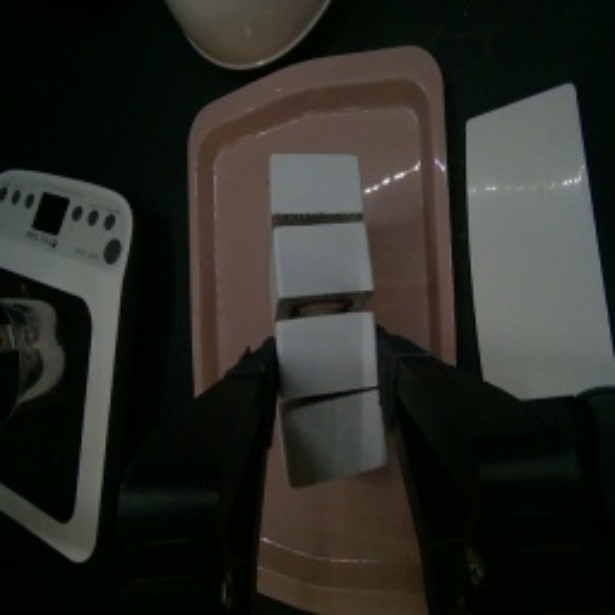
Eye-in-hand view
From where this photo was taken, how far away is the white dish at (243,22) (meters)?
around 0.210m

Using depth, how far is the spot at (577,383) from the pink board at (229,219) (meters)?
around 0.199m

Is the pink board at (229,219) nearer the camera than the spot at (520,150) is? True or false?
false

Out of the spot at (363,243) and the spot at (541,323), which is closer in?
the spot at (363,243)

How far is the spot at (541,323) located from the white dish at (243,22) (meters)?
around 0.194m

what is distance of the spot at (577,383) to the camera
(Unit: meters)
around 0.169m

Is the spot at (287,443) nearer to the point the photo was taken from than the spot at (224,452)? True or false?
false

Are the camera and the spot at (145,126) separated by more than 0.6m? True or false?
false

